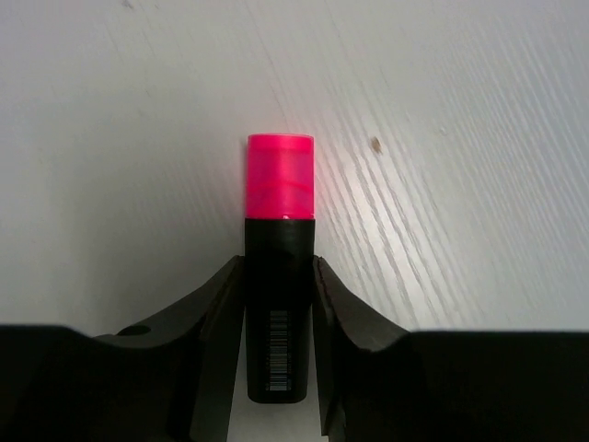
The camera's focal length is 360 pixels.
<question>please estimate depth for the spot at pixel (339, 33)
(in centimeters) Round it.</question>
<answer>15 cm</answer>
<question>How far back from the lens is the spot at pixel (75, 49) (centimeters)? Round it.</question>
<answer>15 cm</answer>
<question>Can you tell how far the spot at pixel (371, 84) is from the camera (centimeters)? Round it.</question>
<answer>15 cm</answer>
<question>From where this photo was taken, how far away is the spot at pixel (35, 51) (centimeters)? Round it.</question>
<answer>15 cm</answer>
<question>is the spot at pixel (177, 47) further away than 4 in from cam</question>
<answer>yes</answer>
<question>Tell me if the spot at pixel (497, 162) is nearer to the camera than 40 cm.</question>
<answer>yes</answer>
